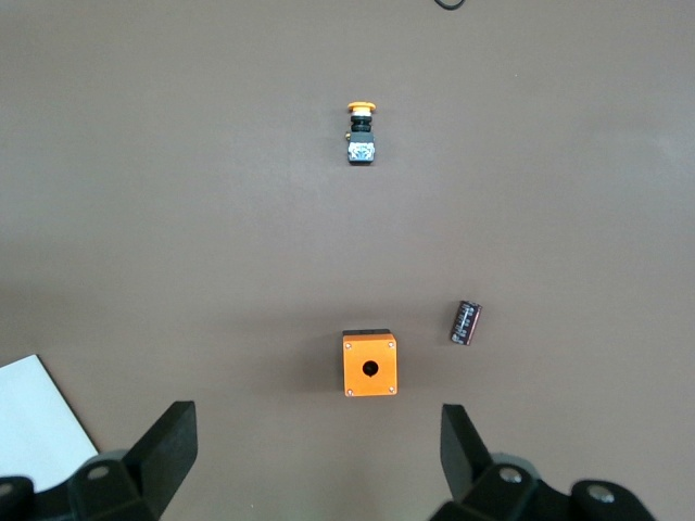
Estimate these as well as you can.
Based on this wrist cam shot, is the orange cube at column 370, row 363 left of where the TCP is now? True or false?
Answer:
False.
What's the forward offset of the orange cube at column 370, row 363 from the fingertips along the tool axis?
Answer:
About 40.8 centimetres.
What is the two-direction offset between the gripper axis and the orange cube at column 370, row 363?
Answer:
Right by 4.3 centimetres, then down by 12.9 centimetres.
